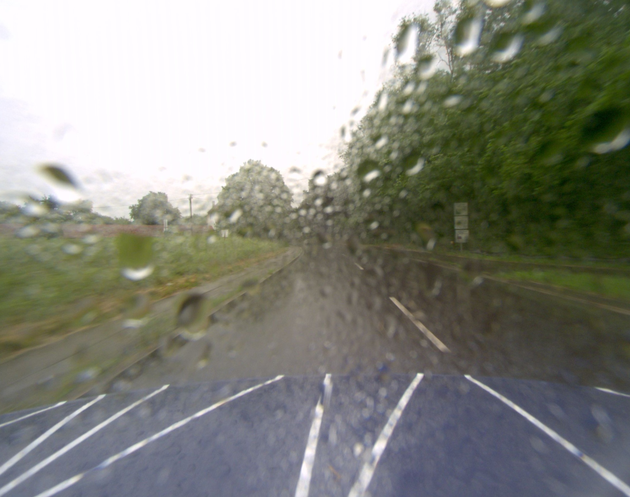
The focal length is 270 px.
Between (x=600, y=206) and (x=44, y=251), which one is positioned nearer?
(x=44, y=251)

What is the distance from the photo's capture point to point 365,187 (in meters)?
26.6

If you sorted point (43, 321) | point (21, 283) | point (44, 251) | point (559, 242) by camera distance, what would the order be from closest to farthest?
point (43, 321)
point (21, 283)
point (44, 251)
point (559, 242)

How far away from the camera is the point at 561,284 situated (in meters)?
6.18

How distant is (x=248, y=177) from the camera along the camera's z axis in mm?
51978

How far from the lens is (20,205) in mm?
77033

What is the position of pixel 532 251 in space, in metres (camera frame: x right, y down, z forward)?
(10.24, 0.11, 12.17)

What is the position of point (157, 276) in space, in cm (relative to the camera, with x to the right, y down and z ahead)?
(-476, 84, 856)

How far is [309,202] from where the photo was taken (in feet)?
239

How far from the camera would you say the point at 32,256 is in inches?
275

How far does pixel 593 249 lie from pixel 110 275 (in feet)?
52.5

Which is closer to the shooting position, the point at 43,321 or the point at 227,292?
the point at 43,321

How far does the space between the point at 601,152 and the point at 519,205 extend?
4.73 m

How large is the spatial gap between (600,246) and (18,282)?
17023 mm

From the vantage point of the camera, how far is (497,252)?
13578 millimetres

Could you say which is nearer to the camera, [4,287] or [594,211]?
[4,287]

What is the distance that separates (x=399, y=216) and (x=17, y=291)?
2483 cm

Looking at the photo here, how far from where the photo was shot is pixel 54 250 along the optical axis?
7.98 meters

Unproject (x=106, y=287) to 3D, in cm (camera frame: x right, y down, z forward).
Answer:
(-488, 91, 672)

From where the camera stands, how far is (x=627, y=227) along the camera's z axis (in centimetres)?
891

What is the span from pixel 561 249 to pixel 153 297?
1461 cm

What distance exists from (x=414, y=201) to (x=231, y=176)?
4171 centimetres

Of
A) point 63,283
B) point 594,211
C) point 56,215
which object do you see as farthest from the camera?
point 56,215
